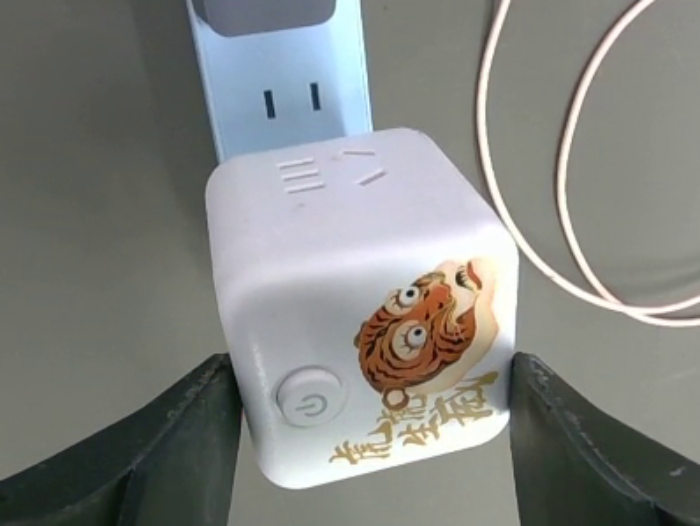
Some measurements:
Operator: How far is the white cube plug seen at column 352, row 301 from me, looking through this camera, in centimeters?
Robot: 12.4 centimeters
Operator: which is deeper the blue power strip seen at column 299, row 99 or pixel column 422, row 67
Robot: pixel column 422, row 67
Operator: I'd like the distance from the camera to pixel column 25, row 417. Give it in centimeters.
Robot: 22.8 centimeters
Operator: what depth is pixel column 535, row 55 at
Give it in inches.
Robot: 9.2 inches
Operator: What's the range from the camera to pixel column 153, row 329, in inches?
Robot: 9.0 inches
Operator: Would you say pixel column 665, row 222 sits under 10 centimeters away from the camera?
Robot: no
